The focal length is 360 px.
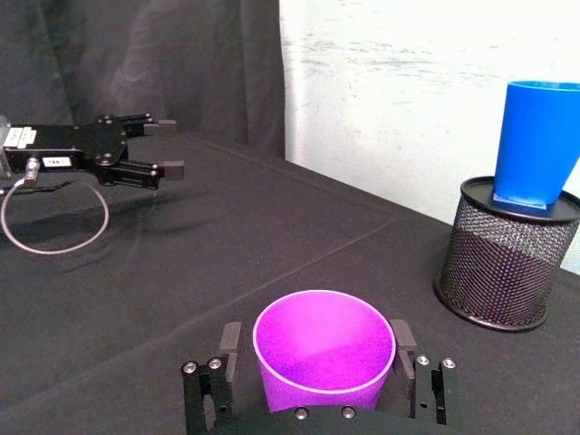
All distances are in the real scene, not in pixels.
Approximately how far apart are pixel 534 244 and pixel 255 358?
0.209 meters

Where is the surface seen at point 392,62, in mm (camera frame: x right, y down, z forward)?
(214, -322, 732)

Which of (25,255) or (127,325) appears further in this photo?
(25,255)

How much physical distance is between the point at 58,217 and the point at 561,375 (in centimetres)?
52.4

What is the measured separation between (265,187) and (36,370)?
364mm

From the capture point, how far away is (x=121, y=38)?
703mm

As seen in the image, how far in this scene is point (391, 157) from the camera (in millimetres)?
805

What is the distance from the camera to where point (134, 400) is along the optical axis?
22.2cm

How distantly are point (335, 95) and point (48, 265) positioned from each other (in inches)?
28.92

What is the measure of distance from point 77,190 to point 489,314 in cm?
54.0

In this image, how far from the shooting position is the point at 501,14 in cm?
55.5

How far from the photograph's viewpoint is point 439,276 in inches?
12.88

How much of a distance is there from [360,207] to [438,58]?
0.379m

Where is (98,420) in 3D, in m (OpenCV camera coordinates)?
(-0.113, 0.120, 0.209)

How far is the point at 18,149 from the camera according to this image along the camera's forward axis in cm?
30.9

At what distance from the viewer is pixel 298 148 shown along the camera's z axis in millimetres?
1071

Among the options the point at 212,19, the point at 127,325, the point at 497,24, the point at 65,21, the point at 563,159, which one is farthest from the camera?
the point at 212,19

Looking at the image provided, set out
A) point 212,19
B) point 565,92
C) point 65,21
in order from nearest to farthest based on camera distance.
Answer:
1. point 565,92
2. point 65,21
3. point 212,19

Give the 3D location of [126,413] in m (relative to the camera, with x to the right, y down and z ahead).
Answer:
(-0.098, 0.118, 0.213)

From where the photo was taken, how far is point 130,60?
0.724m

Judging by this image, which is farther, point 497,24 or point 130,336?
point 497,24

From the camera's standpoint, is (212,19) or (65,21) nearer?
(65,21)

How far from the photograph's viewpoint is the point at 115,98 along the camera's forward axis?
0.736 m
